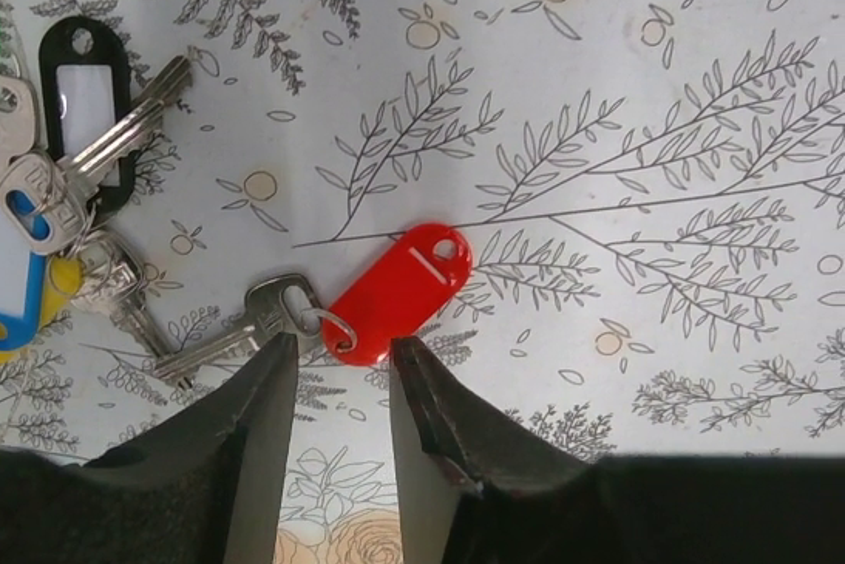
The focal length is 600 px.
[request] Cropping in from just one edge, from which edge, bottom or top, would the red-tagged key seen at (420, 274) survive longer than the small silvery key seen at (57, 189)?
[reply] top
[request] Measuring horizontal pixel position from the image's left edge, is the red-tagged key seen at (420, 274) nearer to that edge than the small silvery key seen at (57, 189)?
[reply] no
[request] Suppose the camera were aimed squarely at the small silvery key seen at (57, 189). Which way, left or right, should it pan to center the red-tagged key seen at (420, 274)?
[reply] right
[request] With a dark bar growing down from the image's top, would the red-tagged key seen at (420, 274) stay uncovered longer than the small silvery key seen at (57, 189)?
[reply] yes
